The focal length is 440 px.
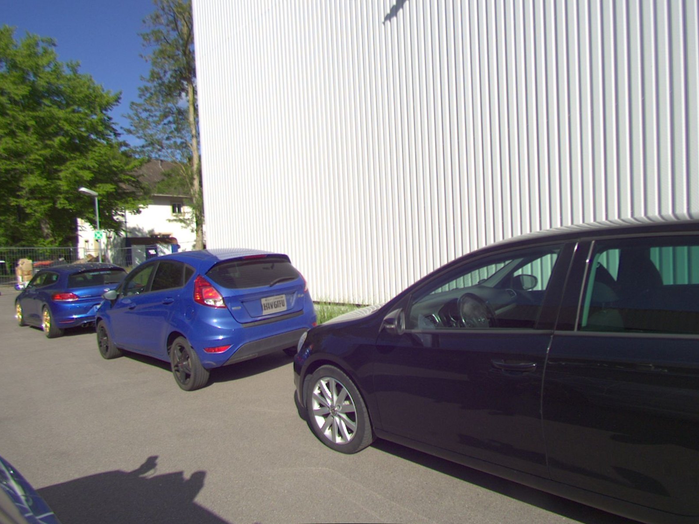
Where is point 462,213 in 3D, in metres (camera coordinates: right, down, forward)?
(1.93, -0.80, 7.37)

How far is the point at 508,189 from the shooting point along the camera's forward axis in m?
6.74

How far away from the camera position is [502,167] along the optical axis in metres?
6.83

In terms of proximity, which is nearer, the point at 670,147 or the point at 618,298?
the point at 618,298

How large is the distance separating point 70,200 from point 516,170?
89.7ft

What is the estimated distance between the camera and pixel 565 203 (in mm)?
6212

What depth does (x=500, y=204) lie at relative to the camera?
6879 mm

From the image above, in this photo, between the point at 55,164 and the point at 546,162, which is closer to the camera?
the point at 546,162

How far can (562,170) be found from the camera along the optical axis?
20.4 feet

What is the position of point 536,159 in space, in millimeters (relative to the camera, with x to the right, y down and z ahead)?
(2790, -1491, 6443)

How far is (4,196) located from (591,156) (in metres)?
32.7

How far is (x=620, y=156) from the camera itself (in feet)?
18.6

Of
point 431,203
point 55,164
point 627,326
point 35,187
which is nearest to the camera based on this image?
point 627,326

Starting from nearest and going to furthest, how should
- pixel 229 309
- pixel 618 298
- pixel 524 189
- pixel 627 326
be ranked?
pixel 627 326
pixel 618 298
pixel 229 309
pixel 524 189

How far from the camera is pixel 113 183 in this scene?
28.3m

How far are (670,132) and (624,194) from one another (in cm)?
85

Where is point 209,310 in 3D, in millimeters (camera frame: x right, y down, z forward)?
(-1409, 470, 4409)

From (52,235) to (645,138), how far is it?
3071cm

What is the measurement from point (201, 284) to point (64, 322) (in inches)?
206

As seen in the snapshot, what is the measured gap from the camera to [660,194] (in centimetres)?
541

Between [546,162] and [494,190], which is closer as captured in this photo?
[546,162]

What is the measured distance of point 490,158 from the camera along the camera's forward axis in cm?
694

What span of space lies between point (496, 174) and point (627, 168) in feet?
5.93
